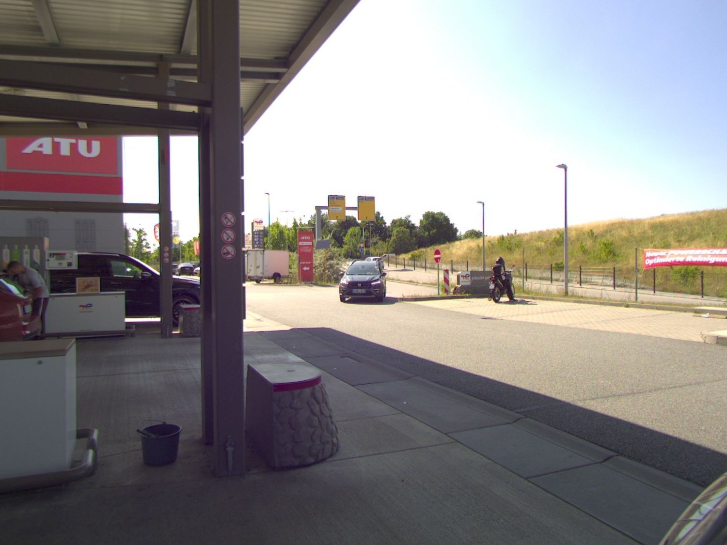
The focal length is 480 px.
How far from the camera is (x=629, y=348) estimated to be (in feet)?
28.6

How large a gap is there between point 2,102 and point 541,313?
14.1 m

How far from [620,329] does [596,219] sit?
171 feet

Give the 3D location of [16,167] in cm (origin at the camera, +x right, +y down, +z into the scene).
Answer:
(-1883, -545, 2450)

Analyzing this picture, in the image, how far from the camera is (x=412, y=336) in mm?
10163

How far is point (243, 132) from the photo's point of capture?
3.35 metres

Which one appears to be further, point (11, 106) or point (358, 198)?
point (358, 198)

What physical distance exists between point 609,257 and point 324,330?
1566 inches

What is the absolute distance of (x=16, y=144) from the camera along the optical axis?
24481 mm

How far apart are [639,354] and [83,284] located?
10.2 meters

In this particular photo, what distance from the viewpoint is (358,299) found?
20069mm

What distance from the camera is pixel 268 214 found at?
4536 centimetres

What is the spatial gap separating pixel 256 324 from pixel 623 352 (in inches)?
317

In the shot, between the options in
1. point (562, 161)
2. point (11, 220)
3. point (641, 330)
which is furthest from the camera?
point (11, 220)

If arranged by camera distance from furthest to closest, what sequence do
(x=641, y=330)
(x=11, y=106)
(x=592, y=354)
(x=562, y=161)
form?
(x=562, y=161)
(x=641, y=330)
(x=592, y=354)
(x=11, y=106)

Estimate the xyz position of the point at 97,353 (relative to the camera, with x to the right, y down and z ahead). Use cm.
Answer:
(-453, 133, 786)

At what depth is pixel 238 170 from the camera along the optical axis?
11.1 feet

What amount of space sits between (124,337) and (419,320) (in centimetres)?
743

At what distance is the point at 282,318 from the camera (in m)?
13.6

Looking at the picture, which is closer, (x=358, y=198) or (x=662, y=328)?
(x=662, y=328)

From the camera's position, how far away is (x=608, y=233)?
50812 millimetres

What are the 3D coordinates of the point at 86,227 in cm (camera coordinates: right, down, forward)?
(-1578, -247, 2608)

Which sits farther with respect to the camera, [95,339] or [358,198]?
[358,198]
